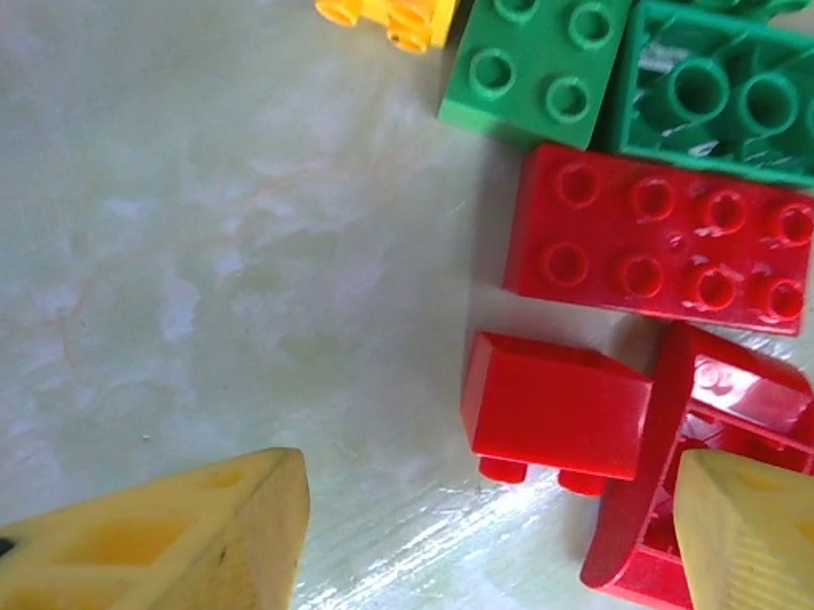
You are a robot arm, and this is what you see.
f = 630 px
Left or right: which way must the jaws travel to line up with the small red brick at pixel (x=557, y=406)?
Right for the small red brick at pixel (x=557, y=406).

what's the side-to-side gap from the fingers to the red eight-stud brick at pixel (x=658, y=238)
Looks like 3.4 cm to the right.

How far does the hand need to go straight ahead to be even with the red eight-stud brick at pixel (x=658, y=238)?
The red eight-stud brick at pixel (x=658, y=238) is 4.6 cm ahead.

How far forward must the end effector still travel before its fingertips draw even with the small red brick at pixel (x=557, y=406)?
About 2.3 cm.

